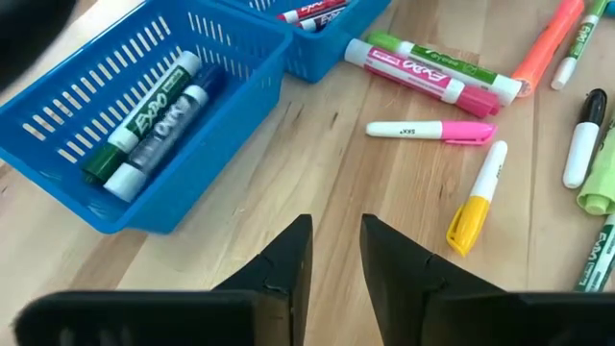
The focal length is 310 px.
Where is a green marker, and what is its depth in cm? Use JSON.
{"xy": [473, 75], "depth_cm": 22.7}
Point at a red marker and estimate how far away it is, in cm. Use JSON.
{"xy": [317, 20], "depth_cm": 27.4}
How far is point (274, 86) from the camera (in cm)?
20.9
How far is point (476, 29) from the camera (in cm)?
27.4
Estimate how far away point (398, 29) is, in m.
0.28
